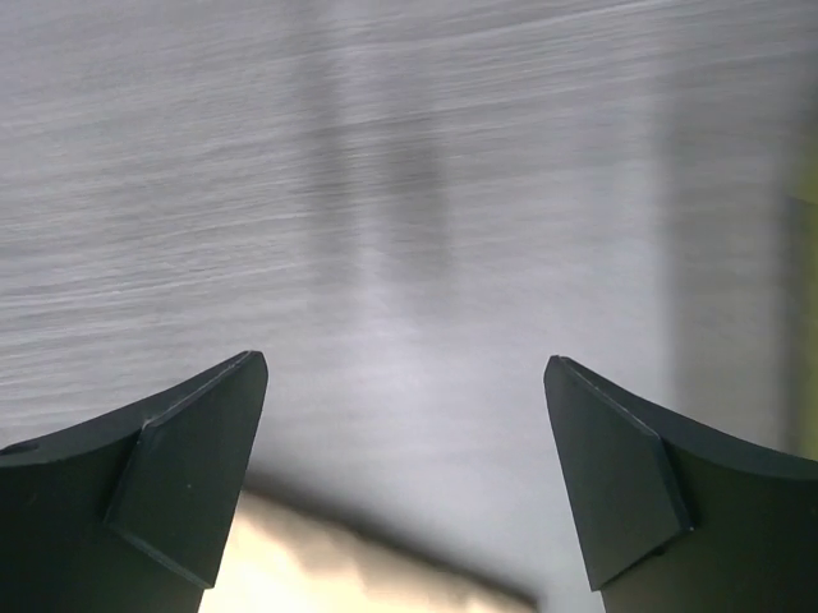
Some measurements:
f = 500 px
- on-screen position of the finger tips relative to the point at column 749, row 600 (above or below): above
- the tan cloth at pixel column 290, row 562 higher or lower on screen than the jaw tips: lower
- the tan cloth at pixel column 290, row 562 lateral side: left
